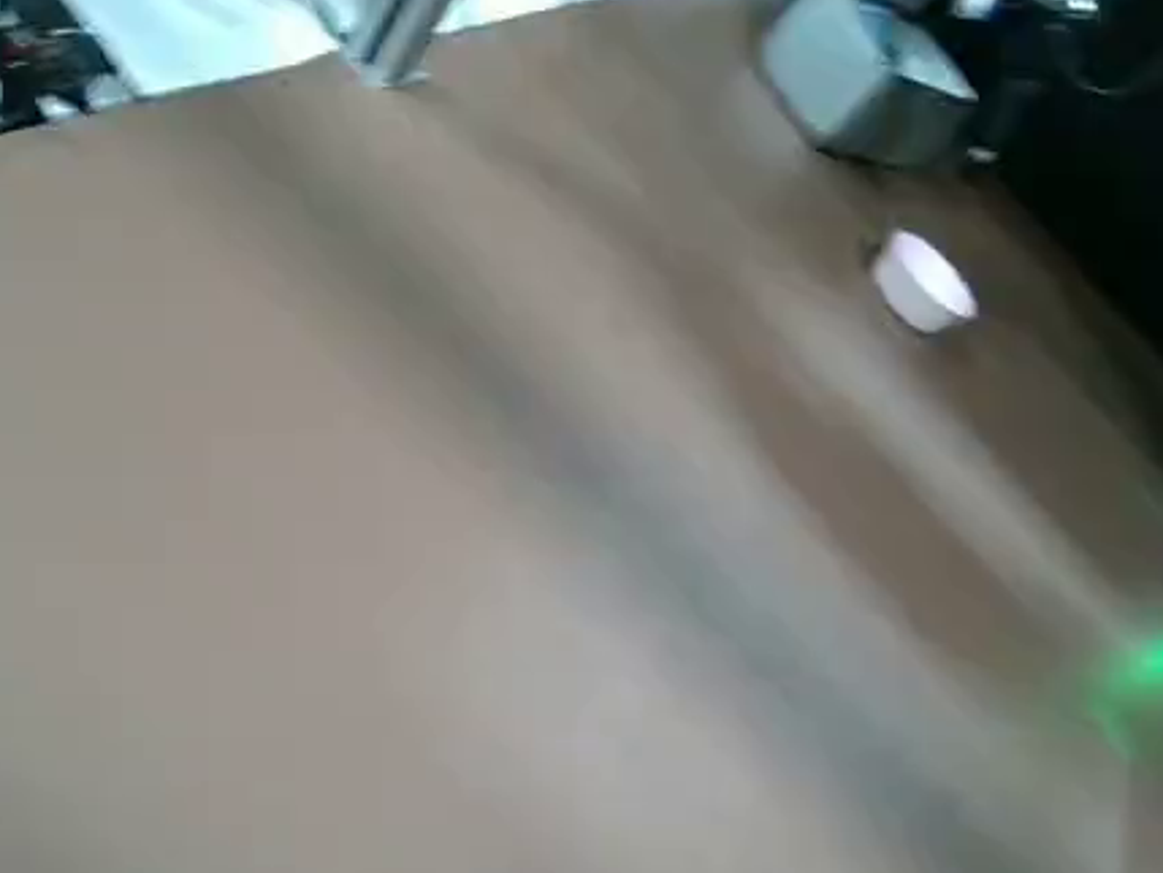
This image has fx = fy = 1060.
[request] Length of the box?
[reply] Approx. 276 millimetres.
